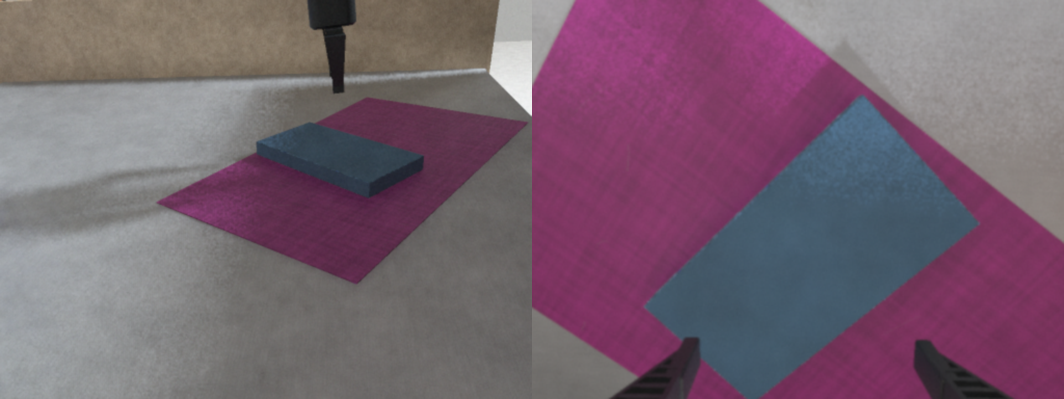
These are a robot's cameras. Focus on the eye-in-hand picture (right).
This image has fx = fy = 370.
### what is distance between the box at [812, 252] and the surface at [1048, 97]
17.8 centimetres

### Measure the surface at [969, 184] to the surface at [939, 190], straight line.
3.4 centimetres

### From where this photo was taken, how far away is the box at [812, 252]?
24.3 centimetres

